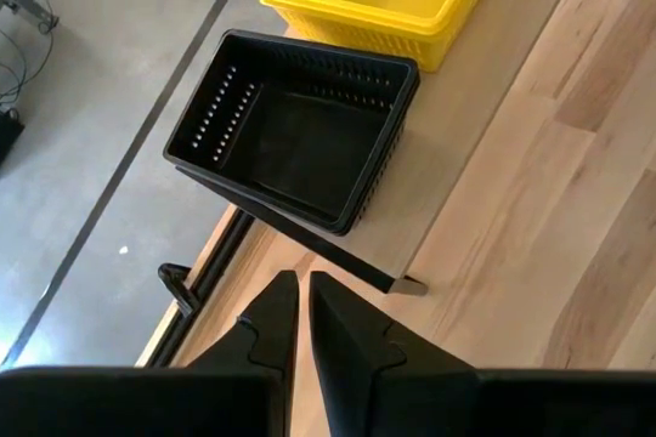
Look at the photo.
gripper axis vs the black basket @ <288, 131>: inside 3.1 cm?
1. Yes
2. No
1
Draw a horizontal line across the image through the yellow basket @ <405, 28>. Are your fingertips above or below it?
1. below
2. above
1
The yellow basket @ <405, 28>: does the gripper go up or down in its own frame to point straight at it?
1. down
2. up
2
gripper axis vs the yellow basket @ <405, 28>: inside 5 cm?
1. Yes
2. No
2
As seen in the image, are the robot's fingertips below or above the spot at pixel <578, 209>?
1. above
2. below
2
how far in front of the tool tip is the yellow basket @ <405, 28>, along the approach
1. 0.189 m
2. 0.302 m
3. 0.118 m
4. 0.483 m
1
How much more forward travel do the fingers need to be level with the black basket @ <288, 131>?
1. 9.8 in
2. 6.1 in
1
